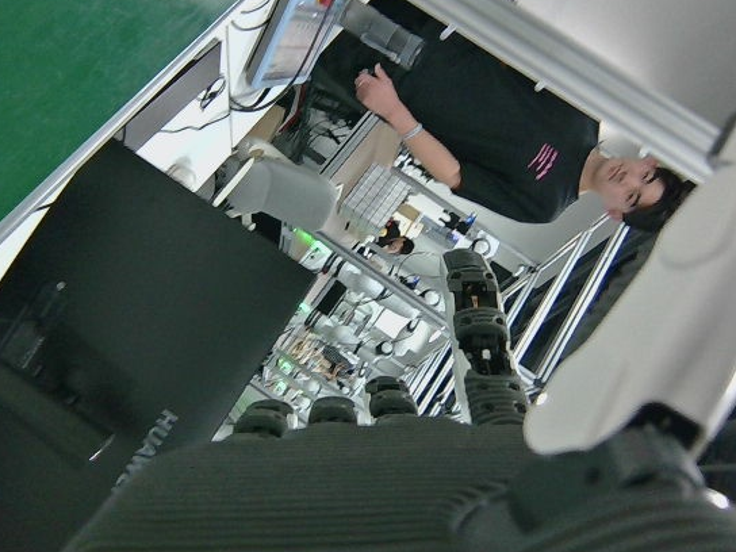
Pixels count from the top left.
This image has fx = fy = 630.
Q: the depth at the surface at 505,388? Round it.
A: About 8 in from the camera.
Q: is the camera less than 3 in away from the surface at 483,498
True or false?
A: False.
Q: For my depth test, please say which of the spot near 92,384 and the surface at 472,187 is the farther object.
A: The surface at 472,187 is more distant.
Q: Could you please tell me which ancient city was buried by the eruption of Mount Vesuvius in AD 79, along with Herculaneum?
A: The city of Pompeii was buried by that eruption.
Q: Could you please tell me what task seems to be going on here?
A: No clear task is visible, but a robotic hand is held open while a person stands nearby.
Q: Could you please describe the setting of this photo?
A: It looks like a busy indoor lab or workshop with robotic equipment, cables and metal framing.
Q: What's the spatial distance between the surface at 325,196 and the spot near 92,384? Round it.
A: About 62 in apart.
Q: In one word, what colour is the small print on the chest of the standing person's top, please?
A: Pink
